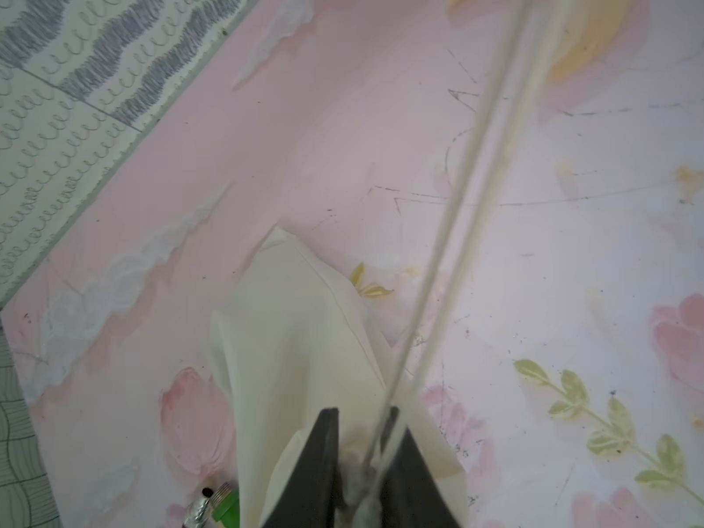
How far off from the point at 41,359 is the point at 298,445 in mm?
435

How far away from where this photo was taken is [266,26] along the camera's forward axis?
1.181ft

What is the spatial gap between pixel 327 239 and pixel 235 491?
10.01 inches

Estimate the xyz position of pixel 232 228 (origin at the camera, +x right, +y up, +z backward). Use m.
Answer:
(-0.139, 0.039, -0.349)

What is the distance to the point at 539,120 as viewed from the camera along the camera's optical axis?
250 millimetres

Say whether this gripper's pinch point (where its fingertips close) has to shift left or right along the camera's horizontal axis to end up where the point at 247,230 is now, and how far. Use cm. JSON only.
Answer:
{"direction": "left", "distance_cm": 12.2}

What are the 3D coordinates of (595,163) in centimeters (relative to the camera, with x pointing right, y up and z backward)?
(19.8, 7.7, -23.4)

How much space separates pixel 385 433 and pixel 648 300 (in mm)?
245

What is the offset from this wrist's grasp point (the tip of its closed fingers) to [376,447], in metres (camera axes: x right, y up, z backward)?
(0.005, -0.004, 0.005)

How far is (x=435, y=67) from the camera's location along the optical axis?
285 millimetres

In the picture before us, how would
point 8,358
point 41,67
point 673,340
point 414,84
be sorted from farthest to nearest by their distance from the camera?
point 8,358 > point 41,67 > point 414,84 > point 673,340

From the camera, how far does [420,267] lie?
273 millimetres

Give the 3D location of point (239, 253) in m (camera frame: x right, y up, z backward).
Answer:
(-0.128, 0.011, -0.342)

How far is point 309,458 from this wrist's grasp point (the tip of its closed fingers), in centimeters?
2.7

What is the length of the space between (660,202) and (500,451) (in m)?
0.219

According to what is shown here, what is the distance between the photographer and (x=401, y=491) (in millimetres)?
65

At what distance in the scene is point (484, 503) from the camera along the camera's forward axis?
9.40 inches

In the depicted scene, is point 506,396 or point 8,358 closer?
point 506,396

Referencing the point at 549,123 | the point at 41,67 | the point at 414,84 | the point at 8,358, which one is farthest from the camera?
the point at 8,358

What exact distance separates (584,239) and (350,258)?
19.9cm

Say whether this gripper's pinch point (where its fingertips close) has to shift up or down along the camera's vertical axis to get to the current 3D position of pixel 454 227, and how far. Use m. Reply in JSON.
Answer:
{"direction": "up", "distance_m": 0.080}

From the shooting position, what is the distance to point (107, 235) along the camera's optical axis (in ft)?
1.373

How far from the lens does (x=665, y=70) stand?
223 mm

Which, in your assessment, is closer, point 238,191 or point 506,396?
point 506,396

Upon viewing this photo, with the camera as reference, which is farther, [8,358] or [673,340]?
[8,358]

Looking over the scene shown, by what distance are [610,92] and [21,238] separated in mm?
741

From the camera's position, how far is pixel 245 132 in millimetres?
355
